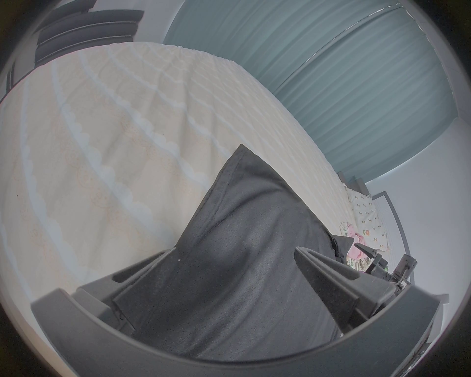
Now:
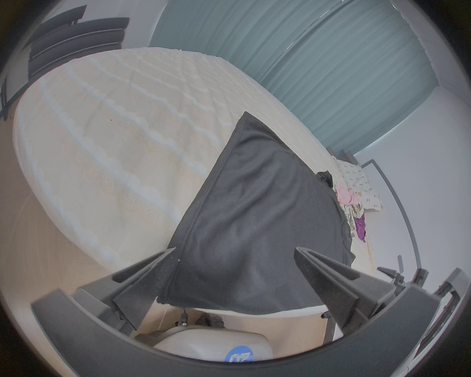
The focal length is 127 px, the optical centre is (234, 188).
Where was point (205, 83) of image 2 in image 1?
[190, 92]
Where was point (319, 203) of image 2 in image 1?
hidden
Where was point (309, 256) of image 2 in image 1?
on the gripper
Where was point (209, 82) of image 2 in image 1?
[197, 91]
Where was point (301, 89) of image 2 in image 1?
[319, 106]
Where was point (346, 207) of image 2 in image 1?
[354, 261]
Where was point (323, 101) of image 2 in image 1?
[341, 122]
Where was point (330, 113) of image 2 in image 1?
[347, 135]
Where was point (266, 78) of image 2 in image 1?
[283, 89]
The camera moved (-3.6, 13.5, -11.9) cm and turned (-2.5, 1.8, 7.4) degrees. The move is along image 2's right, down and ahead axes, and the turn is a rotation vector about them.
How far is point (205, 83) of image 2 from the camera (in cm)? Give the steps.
In image 1: (190, 92)
Lens distortion: too large to triangulate
Estimated depth ≈ 33.6 cm
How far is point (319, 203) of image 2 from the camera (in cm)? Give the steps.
In image 1: hidden, so can't triangulate
Estimated depth ≈ 36.0 cm
